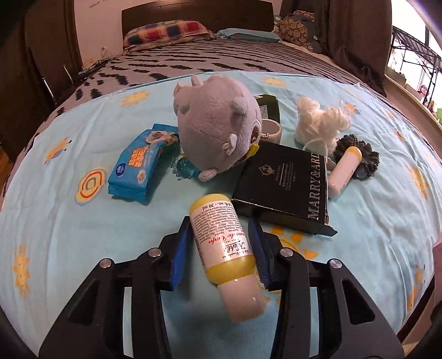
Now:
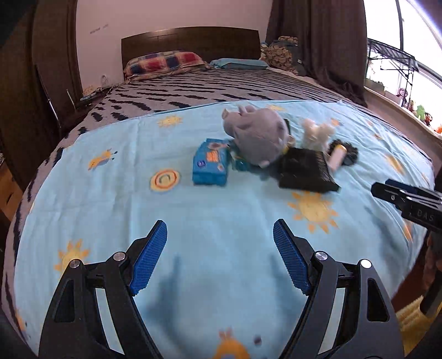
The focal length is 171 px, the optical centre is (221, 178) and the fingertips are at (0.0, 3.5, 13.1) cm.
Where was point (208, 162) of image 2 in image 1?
[129, 168]
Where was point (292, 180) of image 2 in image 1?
[250, 207]
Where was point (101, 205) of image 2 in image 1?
[43, 207]
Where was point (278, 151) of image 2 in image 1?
[231, 154]
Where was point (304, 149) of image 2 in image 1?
[293, 149]
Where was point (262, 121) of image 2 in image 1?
[204, 101]
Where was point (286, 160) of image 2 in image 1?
[253, 169]
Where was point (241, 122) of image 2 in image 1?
[183, 103]
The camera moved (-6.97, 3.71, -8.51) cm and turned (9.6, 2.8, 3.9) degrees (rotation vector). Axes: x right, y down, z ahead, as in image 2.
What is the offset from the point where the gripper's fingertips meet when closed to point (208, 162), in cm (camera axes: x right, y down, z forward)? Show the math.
Same point in image 1: (129, 168)
Lens distortion: too large to triangulate
Depth ≈ 21.2 cm
Right of the camera = (x − centre x) × depth / focal length = (208 − 221) × 21.2 / 171 = -1.6 cm
Down from the camera = (y − centre y) × depth / focal length = (162 − 178) × 21.2 / 171 = -2.0 cm
Offset = (right, down, depth) − fingertips = (-1.6, -2.0, 21.2) − (0.0, 3.5, 13.1) = (-1.6, -5.5, 8.1) cm
Would closing now pinch that exact spot? no
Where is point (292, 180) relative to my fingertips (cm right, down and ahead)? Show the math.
Same point in image 1: (250, 207)
Lens distortion: small
With the camera's turn undone = (250, 207) rotated by (-9.6, -2.8, -3.9) degrees = (245, 235)
Parallax in y = 235 − 180 = 55 px
Pixels from centre = 235 − 178 = 57 px
Depth = (focal length × move down − pixels from centre × move ahead) / parallax = (171 × 3.71 − 57 × (-8.51)) / 55 = (634.41 − (-485.07)) / 55 = 1119.48 / 55 = 20.4 cm
Right of the camera ≈ 9.0 cm
Down from the camera ≈ 0.3 cm
Offset = (right, down, depth) − fingertips = (9.0, 0.3, 20.4) − (0.0, 3.5, 13.1) = (9.0, -3.2, 7.3) cm
Would closing now pinch that exact spot? no
